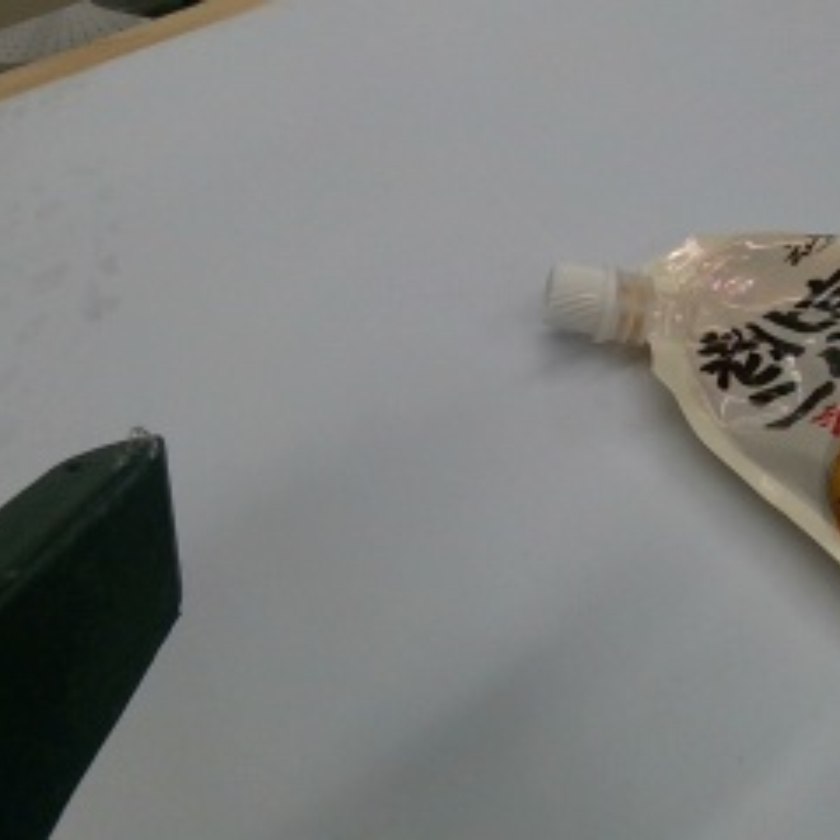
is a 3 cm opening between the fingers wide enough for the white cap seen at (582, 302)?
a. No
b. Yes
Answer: b
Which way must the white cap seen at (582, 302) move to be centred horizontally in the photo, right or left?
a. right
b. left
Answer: b
